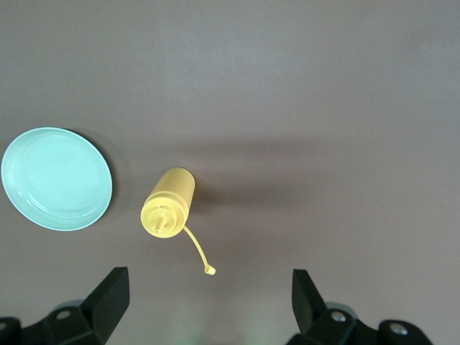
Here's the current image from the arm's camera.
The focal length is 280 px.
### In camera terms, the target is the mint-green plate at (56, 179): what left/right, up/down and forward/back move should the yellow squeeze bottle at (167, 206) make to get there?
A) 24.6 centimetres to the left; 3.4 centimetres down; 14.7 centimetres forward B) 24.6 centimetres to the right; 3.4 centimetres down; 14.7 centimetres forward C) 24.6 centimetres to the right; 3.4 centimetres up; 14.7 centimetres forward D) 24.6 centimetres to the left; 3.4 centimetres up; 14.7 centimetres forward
D

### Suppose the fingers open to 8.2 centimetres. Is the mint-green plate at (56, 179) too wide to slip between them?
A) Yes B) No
A

